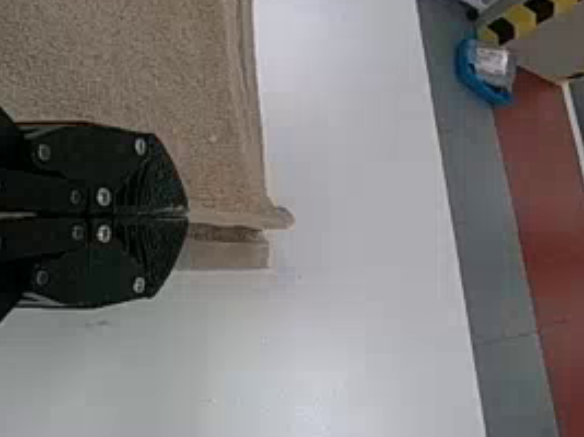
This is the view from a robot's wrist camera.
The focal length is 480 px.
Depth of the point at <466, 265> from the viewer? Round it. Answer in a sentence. The point at <466, 265> has a depth from the camera of 1.7 m.
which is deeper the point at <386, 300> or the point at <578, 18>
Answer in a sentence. As for the point at <386, 300> and the point at <578, 18>, the farther away is the point at <578, 18>.
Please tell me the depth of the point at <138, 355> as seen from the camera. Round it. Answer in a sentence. By my estimate, the point at <138, 355> is 0.2 m from the camera.
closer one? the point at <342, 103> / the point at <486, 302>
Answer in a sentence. Of the two, the point at <342, 103> and the point at <486, 302>, the one nearest the camera is the point at <342, 103>.
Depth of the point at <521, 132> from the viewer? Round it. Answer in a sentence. The estimated depth of the point at <521, 132> from the camera is 2.2 m.
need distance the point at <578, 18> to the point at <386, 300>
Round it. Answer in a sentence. The point at <578, 18> and the point at <386, 300> are 2.2 m apart.
